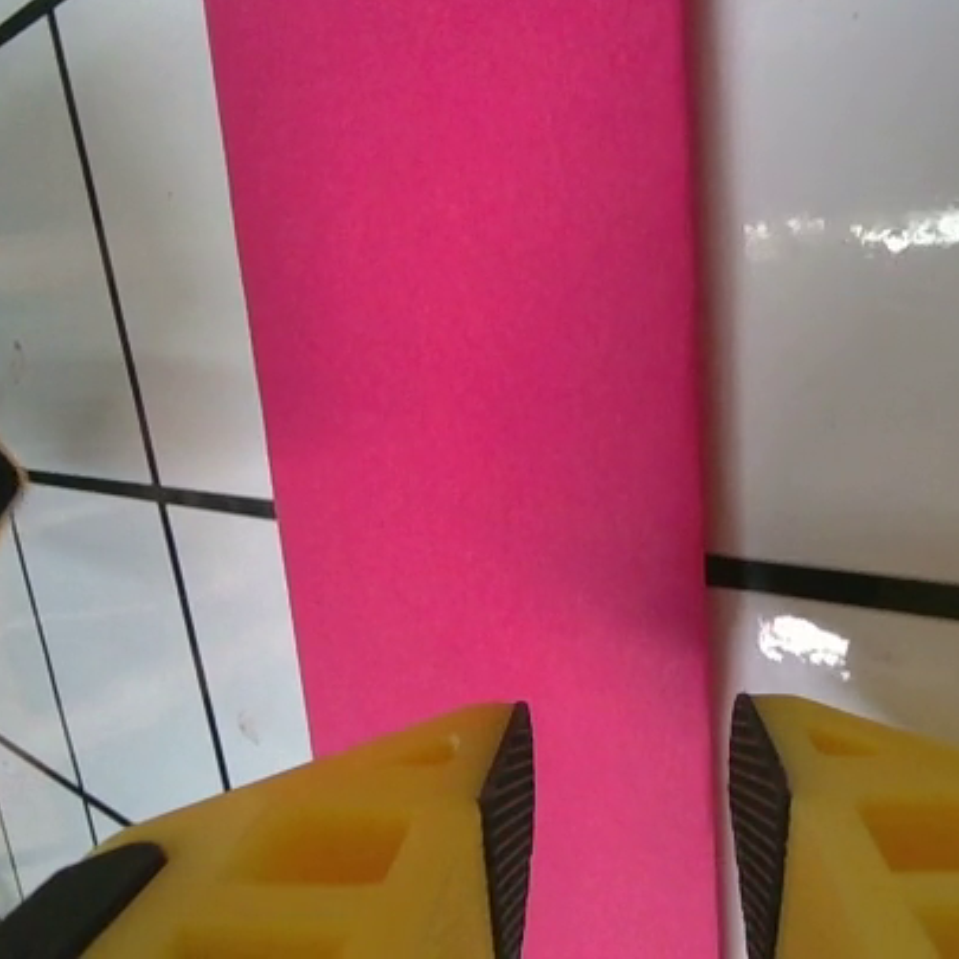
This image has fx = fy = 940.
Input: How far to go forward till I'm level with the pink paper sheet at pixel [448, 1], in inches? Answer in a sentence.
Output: Along where the gripper points, the separation between its tips and the pink paper sheet is 2.1 in.
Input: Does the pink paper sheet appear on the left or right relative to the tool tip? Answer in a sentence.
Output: Relative to the end effector, the pink paper sheet falls on the left.
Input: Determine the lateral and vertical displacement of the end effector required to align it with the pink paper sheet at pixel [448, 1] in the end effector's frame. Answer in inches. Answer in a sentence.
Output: The alignment correction needed for the pink paper sheet at pixel [448, 1] in the end effector's frame is 0.9 in to the left and 2.6 in up.
